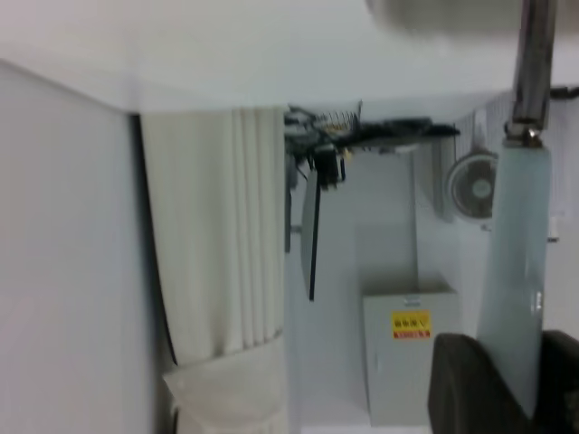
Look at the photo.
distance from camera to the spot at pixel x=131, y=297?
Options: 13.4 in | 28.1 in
28.1 in
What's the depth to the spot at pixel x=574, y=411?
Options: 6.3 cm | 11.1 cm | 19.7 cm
11.1 cm
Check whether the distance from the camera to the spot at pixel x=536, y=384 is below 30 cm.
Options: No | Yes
Yes
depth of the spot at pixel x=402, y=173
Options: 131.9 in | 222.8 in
131.9 in
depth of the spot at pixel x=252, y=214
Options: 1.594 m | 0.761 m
0.761 m
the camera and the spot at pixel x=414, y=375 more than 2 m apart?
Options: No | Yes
Yes
